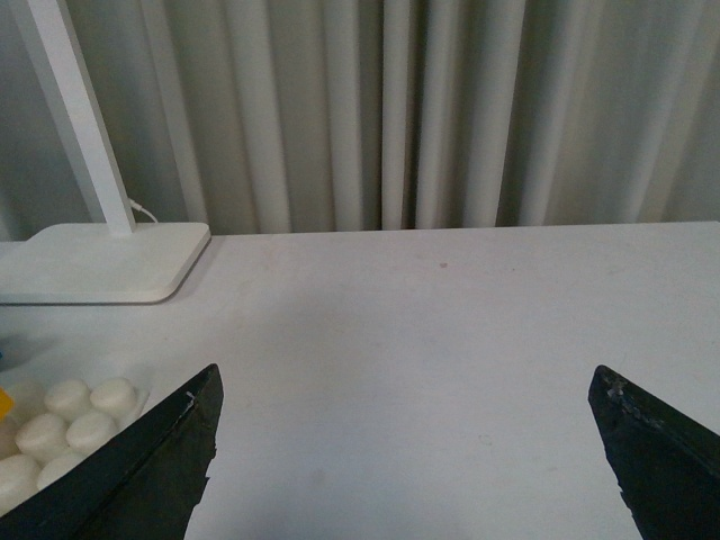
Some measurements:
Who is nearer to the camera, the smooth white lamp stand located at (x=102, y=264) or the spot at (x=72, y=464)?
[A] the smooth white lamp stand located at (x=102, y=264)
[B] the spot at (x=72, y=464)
B
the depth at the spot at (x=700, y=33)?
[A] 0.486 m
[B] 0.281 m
A
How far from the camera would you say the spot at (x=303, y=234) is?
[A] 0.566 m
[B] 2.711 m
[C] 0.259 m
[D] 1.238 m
A
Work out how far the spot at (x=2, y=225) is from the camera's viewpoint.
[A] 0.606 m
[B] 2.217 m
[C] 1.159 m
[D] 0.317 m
A
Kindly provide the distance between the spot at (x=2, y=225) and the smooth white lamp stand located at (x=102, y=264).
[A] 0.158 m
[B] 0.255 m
B
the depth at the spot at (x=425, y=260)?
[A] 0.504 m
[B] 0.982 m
A
